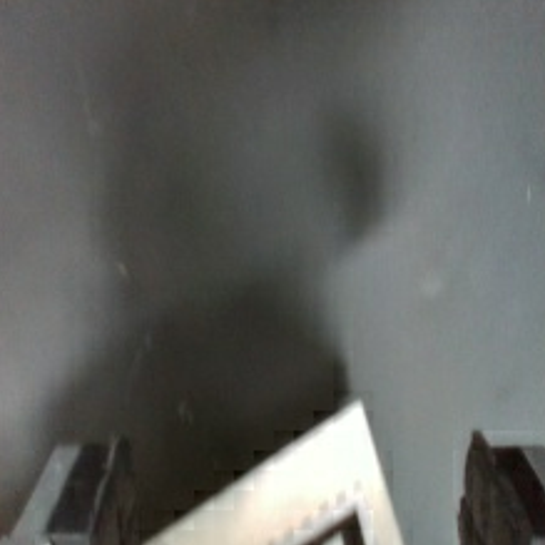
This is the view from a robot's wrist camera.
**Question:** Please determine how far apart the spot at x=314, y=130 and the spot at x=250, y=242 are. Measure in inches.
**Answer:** ~0.8 inches

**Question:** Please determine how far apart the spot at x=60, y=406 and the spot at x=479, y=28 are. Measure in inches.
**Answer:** ~4.3 inches

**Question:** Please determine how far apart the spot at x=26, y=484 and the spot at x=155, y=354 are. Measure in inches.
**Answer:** ~1.6 inches

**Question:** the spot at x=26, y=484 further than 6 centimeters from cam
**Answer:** Yes

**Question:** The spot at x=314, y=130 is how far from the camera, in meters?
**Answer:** ~0.088 meters

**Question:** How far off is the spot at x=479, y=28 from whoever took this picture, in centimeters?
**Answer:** ~8.8 centimeters

